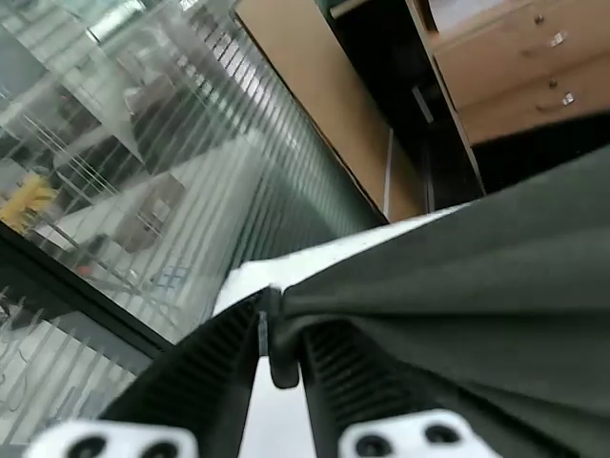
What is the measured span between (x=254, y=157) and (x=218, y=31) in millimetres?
340

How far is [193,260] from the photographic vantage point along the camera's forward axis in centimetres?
90.3

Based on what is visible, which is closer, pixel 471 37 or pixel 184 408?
pixel 184 408

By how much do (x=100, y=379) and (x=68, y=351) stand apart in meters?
0.069

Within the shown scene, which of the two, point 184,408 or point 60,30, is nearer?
point 184,408

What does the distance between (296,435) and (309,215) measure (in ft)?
2.986

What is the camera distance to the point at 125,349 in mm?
707

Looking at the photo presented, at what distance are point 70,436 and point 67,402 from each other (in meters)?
0.665

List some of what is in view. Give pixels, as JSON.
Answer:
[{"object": "dark shirt", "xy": [457, 277]}]

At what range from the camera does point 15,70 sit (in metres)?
0.664

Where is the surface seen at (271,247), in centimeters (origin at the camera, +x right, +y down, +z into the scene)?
(-8.8, 4.7, 114.4)

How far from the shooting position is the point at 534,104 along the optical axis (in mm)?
1387

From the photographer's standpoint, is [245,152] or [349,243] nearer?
[349,243]

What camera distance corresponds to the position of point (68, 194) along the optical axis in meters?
0.699

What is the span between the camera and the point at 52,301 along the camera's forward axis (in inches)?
24.73

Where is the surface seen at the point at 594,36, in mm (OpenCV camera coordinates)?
(784, -522, 1159)

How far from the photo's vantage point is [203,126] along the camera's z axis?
1029 millimetres

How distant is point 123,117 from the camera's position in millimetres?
830
